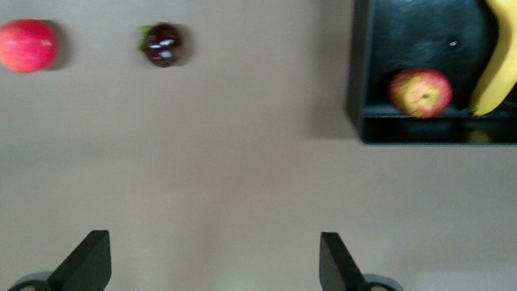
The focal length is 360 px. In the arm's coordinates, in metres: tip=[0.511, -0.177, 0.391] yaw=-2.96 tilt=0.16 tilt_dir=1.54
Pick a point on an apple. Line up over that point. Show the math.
Apple: pixel (420, 91)
Spot straight below the gripper: (238, 94)
Gap right in the image ≈ 0.245 m
Gap up in the image ≈ 0.013 m
Image right, in the arm's axes = (cos(yaw), sin(yaw)) = (cos(-2.96), sin(-2.96)) = (-0.984, -0.181)
Image up, in the arm's axes = (-sin(yaw), cos(yaw)) = (0.181, -0.984)
Move = gap right · image right + gap up · image up = 0.245 · (-0.984, -0.181) + 0.013 · (0.181, -0.984) = (-0.239, -0.057) m
Goal = tip + move = (0.511, -0.177) + (-0.239, -0.057) = (0.272, -0.234) m
Length of the move = √((-0.239)² + (-0.057)²) = 0.246 m
Lined up before moving (within 0.02 m)? 0.246 ≥ 0.02, so no
